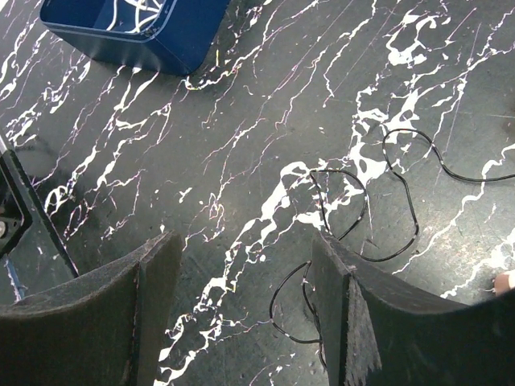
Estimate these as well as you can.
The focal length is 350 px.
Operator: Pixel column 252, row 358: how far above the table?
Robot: Pixel column 252, row 358 is 0.0 cm above the table.
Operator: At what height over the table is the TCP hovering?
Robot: To bring its tips level with the table, the hand must descend 9.9 cm.
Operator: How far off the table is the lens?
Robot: The lens's height over the table is 23.0 cm.
